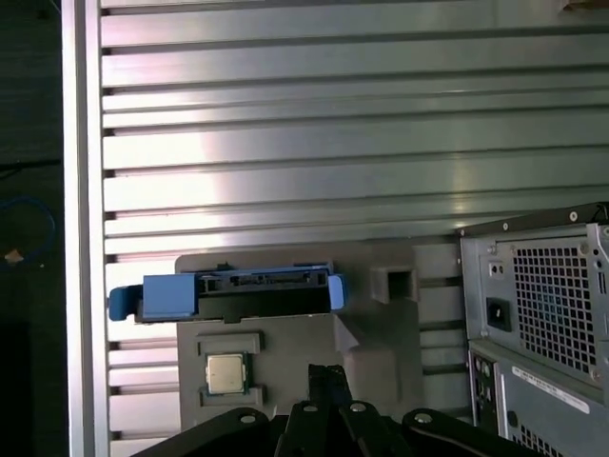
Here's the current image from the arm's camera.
Q1. Width across the square silver processor chip at [225, 370], please.
A1. 32 millimetres

Q2. How far off is the square silver processor chip at [225, 370] from whoever took this picture?
A2. 319 millimetres

